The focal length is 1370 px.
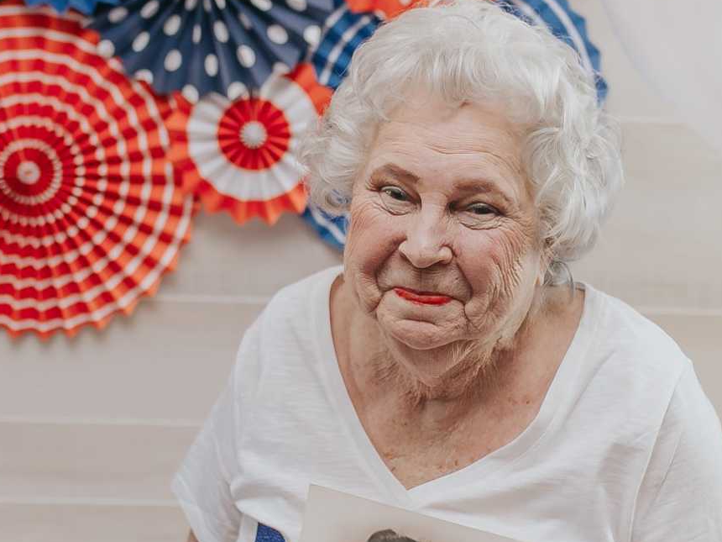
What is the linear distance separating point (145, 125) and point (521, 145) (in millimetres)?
1096

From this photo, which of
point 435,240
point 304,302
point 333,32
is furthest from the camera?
point 333,32

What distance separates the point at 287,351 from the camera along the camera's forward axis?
1406 millimetres

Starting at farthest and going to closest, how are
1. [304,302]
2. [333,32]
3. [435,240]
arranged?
[333,32] > [304,302] > [435,240]

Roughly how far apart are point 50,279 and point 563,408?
121 centimetres

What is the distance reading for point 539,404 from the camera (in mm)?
1292

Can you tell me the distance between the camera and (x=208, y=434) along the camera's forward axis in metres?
1.46

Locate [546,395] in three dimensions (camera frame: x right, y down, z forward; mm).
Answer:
(175, 117, 1283)

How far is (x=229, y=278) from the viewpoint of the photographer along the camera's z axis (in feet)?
7.52

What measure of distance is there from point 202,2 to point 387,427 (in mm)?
1028

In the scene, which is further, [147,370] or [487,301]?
[147,370]

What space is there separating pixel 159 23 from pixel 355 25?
31 cm

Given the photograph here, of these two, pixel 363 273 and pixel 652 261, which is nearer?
pixel 363 273

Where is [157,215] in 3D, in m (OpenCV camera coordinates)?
(-0.33, -0.09, 2.23)

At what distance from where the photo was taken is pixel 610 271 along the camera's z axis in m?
2.33

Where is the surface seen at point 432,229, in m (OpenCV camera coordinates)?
(0.06, -0.04, 1.21)

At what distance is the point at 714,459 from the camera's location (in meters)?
1.24

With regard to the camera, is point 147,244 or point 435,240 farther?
point 147,244

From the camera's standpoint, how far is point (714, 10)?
1.63m

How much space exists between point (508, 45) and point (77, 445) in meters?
1.34

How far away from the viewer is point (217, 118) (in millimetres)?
2201

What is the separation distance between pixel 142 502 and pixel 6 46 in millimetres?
797

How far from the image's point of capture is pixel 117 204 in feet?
7.30
